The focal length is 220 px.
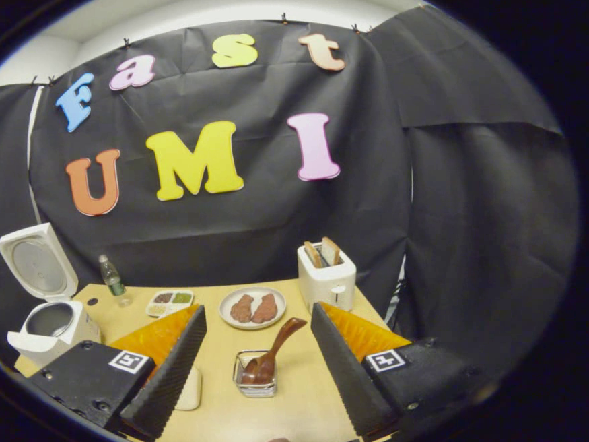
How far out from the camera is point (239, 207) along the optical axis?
0.814 m

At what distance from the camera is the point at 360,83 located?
2.552 feet

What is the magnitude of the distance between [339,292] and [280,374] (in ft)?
0.862

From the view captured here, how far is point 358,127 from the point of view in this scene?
2.704ft

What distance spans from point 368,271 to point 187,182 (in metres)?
0.906

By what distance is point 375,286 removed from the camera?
99.1 centimetres

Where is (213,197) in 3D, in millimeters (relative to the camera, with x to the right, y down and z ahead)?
(-305, -102, 785)

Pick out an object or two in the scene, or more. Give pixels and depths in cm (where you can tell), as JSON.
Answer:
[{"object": "plate", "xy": [252, 308], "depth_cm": 59.9}, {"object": "chopstick holder", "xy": [255, 379], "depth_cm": 28.0}, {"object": "wooden spoon", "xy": [271, 353], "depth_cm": 32.5}, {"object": "white toaster", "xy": [326, 279], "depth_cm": 50.3}, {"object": "pale wooden table", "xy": [293, 407]}]

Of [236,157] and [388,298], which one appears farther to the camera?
[388,298]

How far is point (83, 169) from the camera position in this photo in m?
0.578

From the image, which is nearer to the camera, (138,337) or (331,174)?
(138,337)

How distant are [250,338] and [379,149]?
91.2 centimetres

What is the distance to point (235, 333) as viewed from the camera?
491 mm

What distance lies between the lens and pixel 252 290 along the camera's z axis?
680mm

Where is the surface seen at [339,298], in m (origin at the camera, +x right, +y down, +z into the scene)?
(0.122, 0.220, 0.517)

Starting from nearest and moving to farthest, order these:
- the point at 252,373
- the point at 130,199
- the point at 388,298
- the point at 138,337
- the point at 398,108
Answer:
1. the point at 138,337
2. the point at 252,373
3. the point at 130,199
4. the point at 398,108
5. the point at 388,298

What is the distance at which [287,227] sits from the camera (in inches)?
34.08

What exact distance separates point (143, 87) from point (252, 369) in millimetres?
1171
